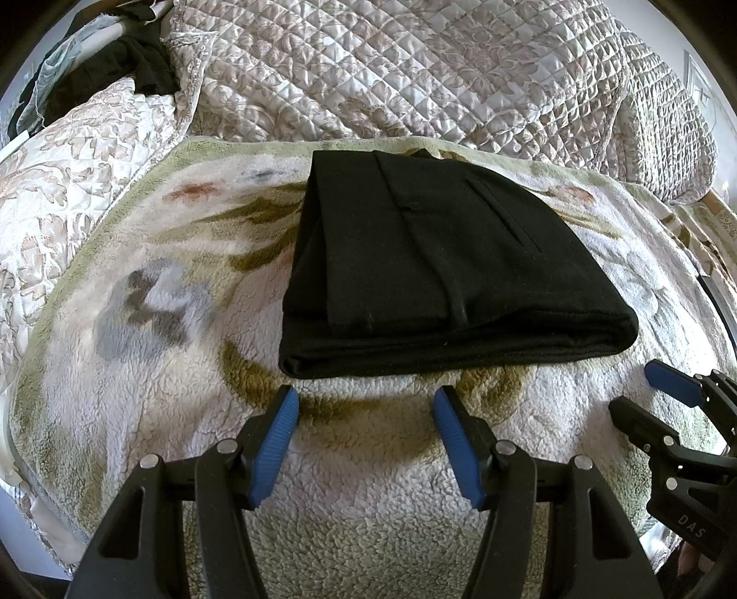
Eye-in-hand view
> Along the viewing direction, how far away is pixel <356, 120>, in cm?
The camera is 35.6 centimetres from pixel <356, 120>.
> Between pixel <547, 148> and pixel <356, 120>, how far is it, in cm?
About 35.3 centimetres apart.
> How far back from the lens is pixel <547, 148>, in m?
0.375 metres.
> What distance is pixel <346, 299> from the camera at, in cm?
Roughly 11.5 centimetres.
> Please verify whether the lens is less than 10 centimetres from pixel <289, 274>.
Nope
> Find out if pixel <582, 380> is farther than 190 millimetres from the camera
Nope
